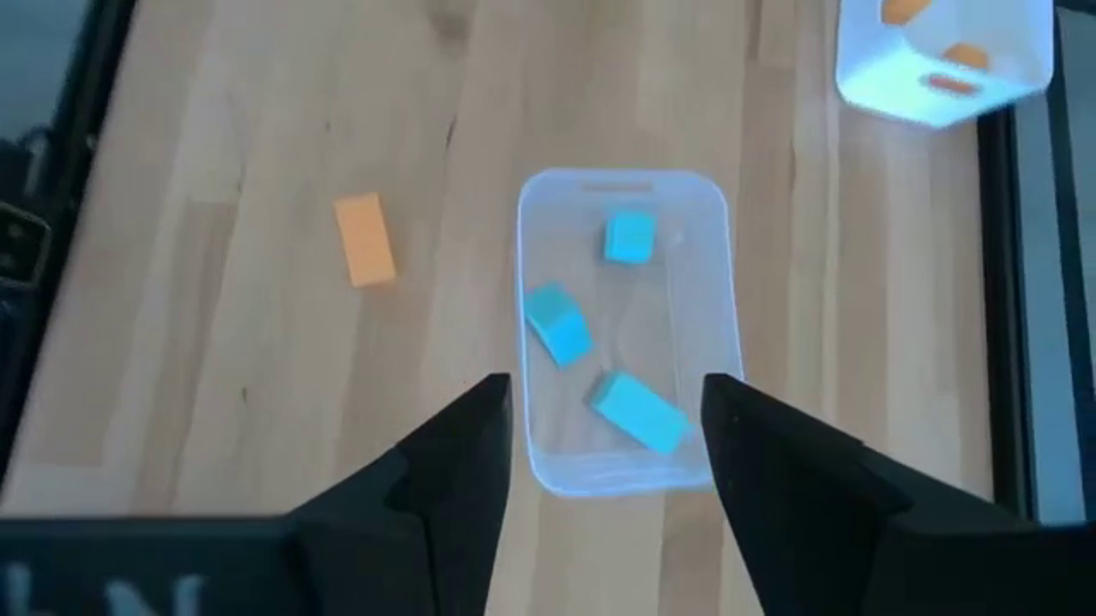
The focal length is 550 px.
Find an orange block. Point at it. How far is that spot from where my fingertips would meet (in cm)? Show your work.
Where the fingertips would meet: pixel (599, 397), depth ≈ 10.9 cm
Orange block: pixel (360, 214), depth ≈ 39.3 cm
Ahead = object depth - fingertip depth = 39.3 - 10.9 = 28.4 cm
Right of the fingertips ≈ -14.2 cm
Down from the fingertips ≈ -8.2 cm
Distance = √(ahead² + right² + down²) = √(28.4² + (-14.2)² + (-8.2)²) = 32.8 cm
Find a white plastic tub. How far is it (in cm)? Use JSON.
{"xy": [656, 305], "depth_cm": 43.4}
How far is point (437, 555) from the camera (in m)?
0.060
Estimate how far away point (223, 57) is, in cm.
40.5
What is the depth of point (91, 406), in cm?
35.1
